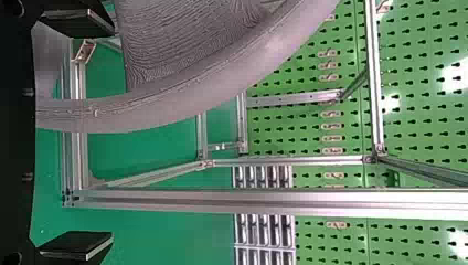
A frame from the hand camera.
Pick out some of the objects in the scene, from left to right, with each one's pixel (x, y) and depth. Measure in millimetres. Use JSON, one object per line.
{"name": "aluminum profile frame", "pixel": [75, 172], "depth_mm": 269}
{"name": "aluminum profile frame", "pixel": [147, 179], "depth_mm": 389}
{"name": "aluminum profile frame", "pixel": [201, 119], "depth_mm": 643}
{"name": "aluminum profile frame", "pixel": [212, 147], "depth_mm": 716}
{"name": "green metal pegboard", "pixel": [288, 130], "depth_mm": 1023}
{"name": "green metal pegboard", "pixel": [316, 243], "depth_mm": 988}
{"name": "green metal pegboard", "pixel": [330, 176], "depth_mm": 976}
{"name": "aluminum profile frame", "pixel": [331, 95], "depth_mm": 947}
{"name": "green metal pegboard", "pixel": [361, 54], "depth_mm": 951}
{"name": "green metal pegboard", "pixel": [376, 176], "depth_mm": 932}
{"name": "green metal pegboard", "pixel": [391, 242], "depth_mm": 917}
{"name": "aluminum profile frame", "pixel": [417, 203], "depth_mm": 170}
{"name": "green metal pegboard", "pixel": [424, 44], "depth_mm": 895}

